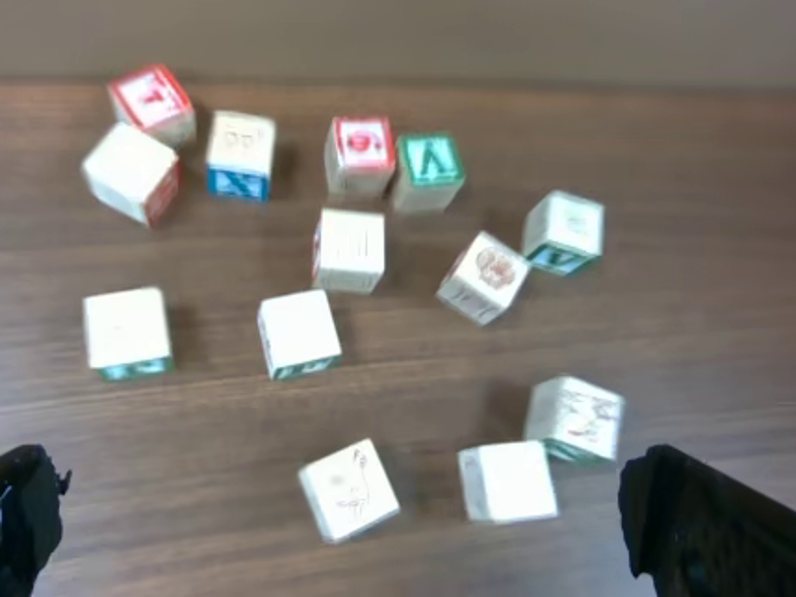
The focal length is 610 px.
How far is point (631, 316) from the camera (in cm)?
33.1
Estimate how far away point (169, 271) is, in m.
0.292
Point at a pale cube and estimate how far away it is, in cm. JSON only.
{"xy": [503, 468], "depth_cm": 25.5}
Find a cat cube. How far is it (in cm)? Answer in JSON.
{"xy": [487, 275], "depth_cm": 28.8}
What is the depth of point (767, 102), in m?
0.420
